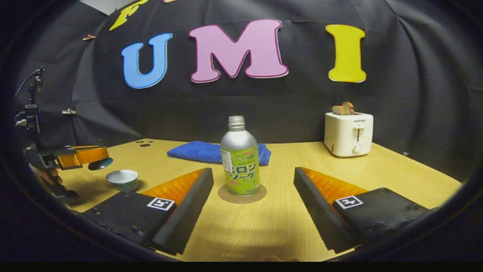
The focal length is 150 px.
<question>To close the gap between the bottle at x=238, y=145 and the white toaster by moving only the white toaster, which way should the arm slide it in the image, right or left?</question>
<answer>Left</answer>
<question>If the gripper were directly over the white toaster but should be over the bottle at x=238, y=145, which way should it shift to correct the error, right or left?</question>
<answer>Left</answer>
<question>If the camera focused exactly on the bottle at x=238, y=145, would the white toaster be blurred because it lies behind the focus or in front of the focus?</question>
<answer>Behind the focus</answer>
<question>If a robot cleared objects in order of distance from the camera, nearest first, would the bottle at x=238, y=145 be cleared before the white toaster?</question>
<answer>Yes</answer>
